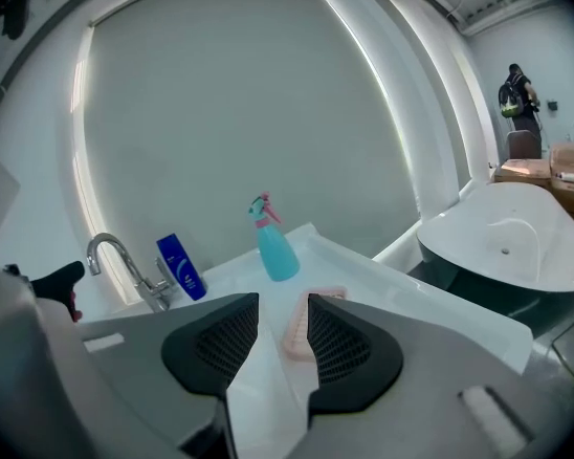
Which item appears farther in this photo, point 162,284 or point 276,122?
point 276,122

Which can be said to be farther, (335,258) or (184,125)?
(184,125)

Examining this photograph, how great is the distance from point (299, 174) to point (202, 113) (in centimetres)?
44.1

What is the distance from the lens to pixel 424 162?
0.679 metres

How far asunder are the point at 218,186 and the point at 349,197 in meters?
0.552

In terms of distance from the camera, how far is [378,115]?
25.64 inches

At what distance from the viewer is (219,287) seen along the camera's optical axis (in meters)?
0.411

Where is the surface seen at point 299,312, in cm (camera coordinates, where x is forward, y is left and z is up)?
(26.4, -2.2, -14.8)

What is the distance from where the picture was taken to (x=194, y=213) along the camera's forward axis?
519mm

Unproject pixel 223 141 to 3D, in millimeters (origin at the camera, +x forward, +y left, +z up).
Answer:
(503, 230, 318)

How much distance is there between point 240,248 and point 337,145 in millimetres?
596

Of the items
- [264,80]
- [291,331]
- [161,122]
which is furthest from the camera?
[264,80]

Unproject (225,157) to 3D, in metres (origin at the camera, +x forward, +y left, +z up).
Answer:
(0.516, 0.221, 0.259)

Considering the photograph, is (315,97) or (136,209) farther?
(315,97)

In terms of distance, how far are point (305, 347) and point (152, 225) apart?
2.055ft

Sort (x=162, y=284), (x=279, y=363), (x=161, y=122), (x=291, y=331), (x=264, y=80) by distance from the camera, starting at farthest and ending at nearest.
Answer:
(x=264, y=80) > (x=161, y=122) > (x=162, y=284) > (x=291, y=331) > (x=279, y=363)

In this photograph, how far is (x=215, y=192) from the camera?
1.737 feet

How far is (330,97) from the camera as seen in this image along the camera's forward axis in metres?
0.572

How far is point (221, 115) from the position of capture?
1.574 feet

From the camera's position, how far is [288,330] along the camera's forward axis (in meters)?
0.236

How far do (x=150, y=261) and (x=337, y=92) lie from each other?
1.093 metres

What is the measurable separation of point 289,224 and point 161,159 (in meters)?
0.548

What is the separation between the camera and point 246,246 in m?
0.591
